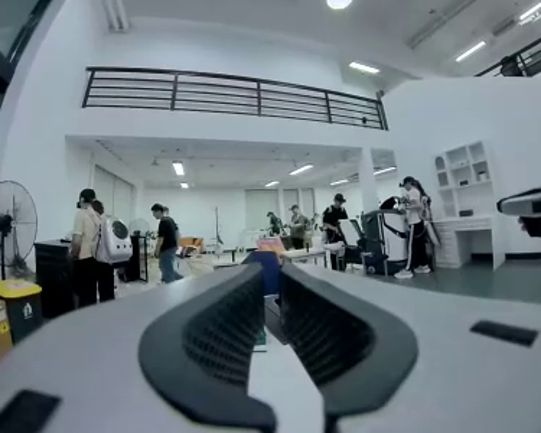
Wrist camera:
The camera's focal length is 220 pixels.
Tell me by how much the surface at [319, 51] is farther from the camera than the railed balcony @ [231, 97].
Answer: About 0.55 m.
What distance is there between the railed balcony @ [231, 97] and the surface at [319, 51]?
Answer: About 2.52 m.
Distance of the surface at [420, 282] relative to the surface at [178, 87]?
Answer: About 4.78 m.
